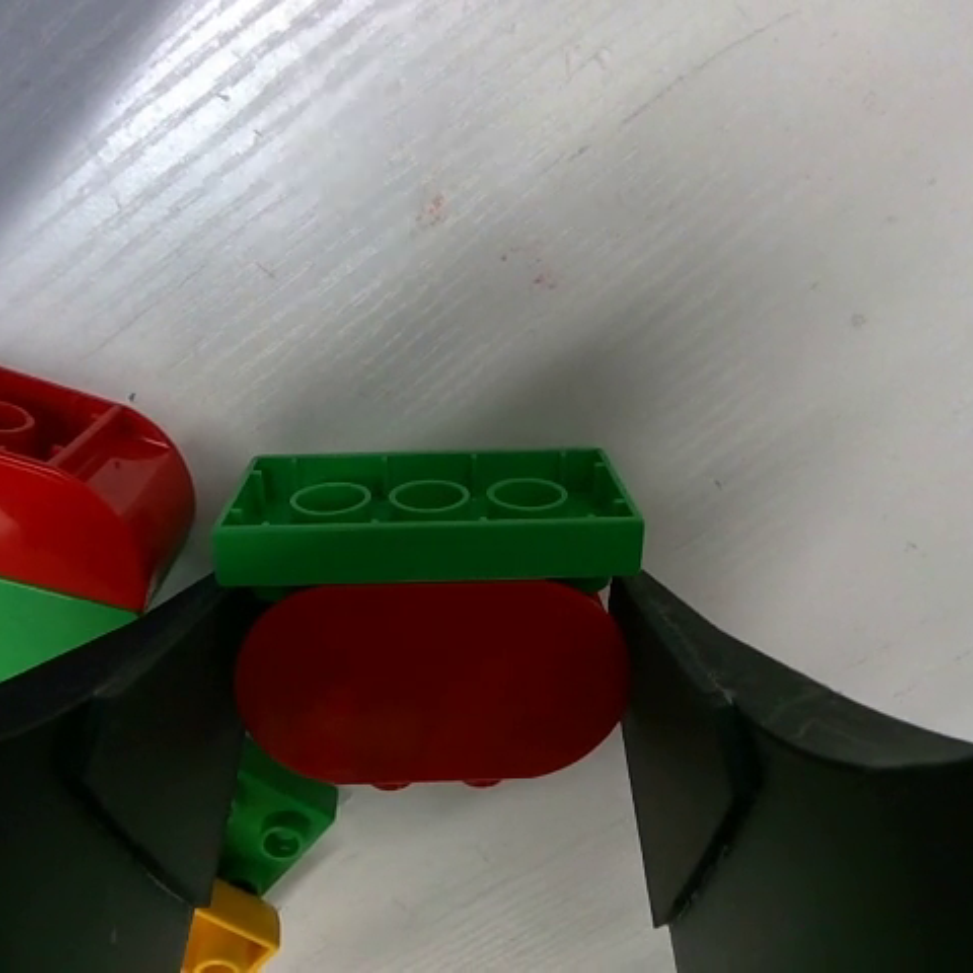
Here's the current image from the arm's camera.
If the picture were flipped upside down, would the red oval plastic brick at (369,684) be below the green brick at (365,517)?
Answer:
no
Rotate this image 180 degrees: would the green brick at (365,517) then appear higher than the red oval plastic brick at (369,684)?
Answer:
no
